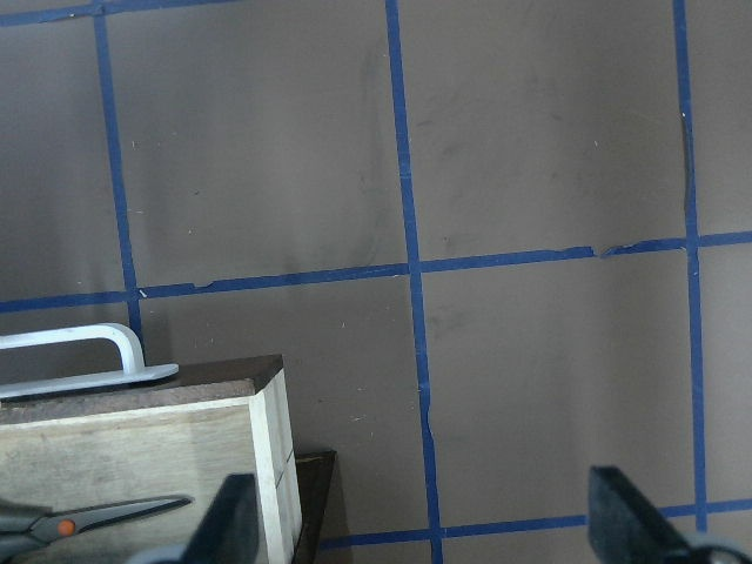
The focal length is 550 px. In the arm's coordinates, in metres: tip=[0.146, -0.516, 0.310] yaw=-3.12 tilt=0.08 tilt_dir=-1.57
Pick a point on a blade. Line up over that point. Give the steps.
Blade: pixel (59, 525)
Going straight down, the gripper lands at: (395, 341)
Gap right in the image ~ -0.224 m
Gap up in the image ~ -0.100 m
Image right, in the arm's axes = (cos(yaw), sin(yaw)) = (cos(-3.12), sin(-3.12)) = (-1.000, -0.022)
Image up, in the arm's axes = (-sin(yaw), cos(yaw)) = (0.022, -1.000)
Move = gap right * image right + gap up * image up = -0.224 * (-1.000, -0.022) + (-0.100) * (0.022, -1.000) = (0.222, 0.105) m
New position = tip + move = (0.146, -0.516) + (0.222, 0.105) = (0.368, -0.411) m
Distance to move = sqrt(0.222**2 + 0.105**2) = 0.246 m
Lined up before moving (within 0.02 m)? 0.246 >= 0.02, so no
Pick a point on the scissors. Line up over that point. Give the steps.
Scissors: pixel (29, 528)
Going straight down, the gripper lands at: (395, 341)
Gap right in the image ~ -0.244 m
Gap up in the image ~ -0.101 m
Image right, in the arm's axes = (cos(yaw), sin(yaw)) = (cos(-3.12), sin(-3.12)) = (-1.000, -0.022)
Image up, in the arm's axes = (-sin(yaw), cos(yaw)) = (0.022, -1.000)
Move = gap right * image right + gap up * image up = -0.244 * (-1.000, -0.022) + (-0.101) * (0.022, -1.000) = (0.242, 0.106) m
New position = tip + move = (0.146, -0.516) + (0.242, 0.106) = (0.388, -0.410) m
Distance to move = sqrt(0.242**2 + 0.106**2) = 0.264 m
Lined up before moving (within 0.02 m)? 0.264 >= 0.02, so no
